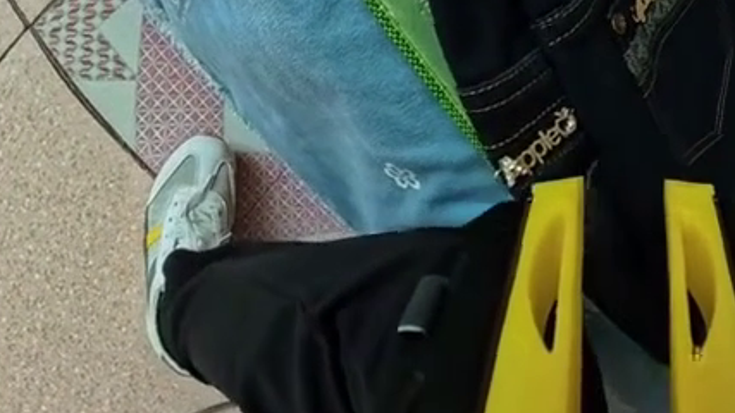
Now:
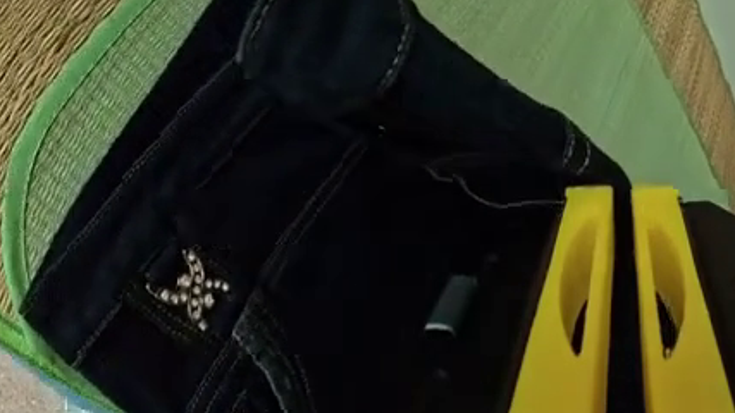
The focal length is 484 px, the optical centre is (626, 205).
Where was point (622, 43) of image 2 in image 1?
out of view
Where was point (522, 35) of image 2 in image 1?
out of view
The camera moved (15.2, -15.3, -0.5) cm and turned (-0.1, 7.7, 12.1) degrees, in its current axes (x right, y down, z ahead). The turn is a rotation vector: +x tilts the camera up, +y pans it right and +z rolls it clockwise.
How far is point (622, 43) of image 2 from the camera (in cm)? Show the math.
Same point in image 1: out of view, so can't triangulate
Estimated depth ≈ 73.8 cm
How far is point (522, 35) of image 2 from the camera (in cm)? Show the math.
Same point in image 1: out of view, so can't triangulate
Estimated depth ≈ 52.9 cm
